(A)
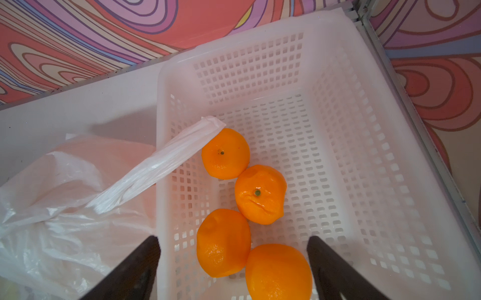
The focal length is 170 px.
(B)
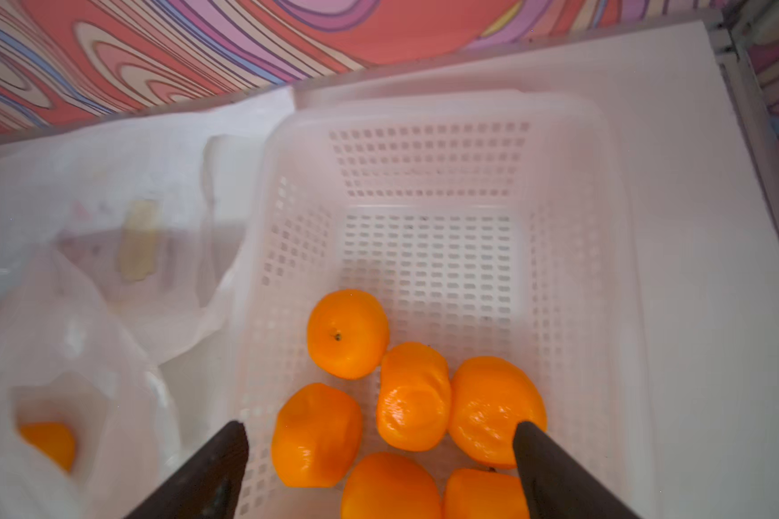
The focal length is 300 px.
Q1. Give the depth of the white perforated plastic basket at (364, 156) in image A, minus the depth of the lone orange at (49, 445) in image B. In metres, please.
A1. -0.119m

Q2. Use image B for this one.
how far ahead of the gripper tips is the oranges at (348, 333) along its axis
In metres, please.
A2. 0.141m

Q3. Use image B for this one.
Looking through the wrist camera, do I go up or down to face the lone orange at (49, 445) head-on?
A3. down

